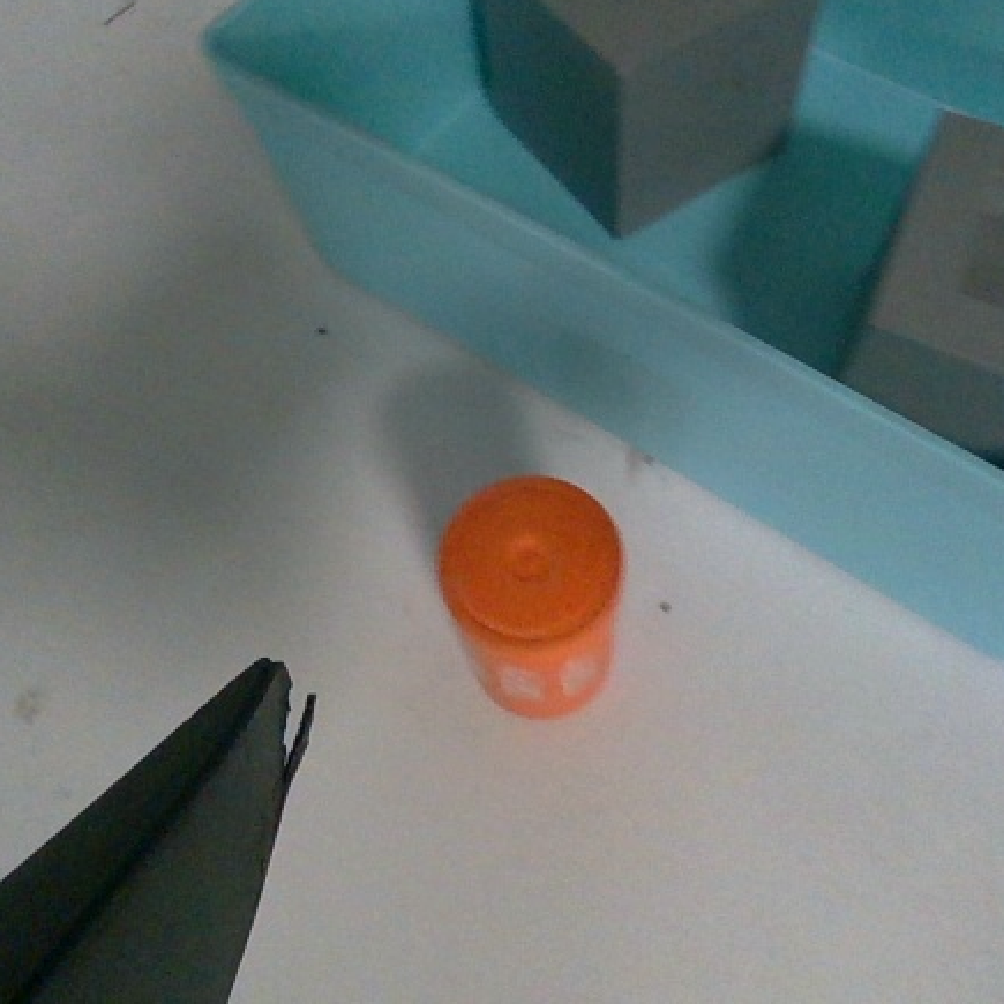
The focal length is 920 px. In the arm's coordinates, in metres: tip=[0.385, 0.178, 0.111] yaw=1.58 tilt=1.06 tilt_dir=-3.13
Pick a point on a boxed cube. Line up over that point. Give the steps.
Boxed cube: at (645, 21)
Where the gripper would land: (573, 880)
Offset right in the picture ≈ 0.022 m
Offset up in the picture ≈ 0.253 m
Picture right, in the arm's axes = (cos(yaw), sin(yaw)) = (cos(1.58), sin(1.58)) = (-0.009, 1.000)
Picture up, in the arm's axes = (-sin(yaw), cos(yaw)) = (-1.000, -0.009)
Move = offset right × picture right + offset up × picture up = 0.022 × (-0.009, 1.000) + 0.253 × (-1.000, -0.009) = (-0.253, 0.020) m
Goal = tip + move = (0.385, 0.178) + (-0.253, 0.020) = (0.132, 0.198) m
Distance to move = √((-0.253)² + 0.020²) = 0.254 m
Already lined up (within 0.02 m)? 0.254 ≥ 0.02, so no
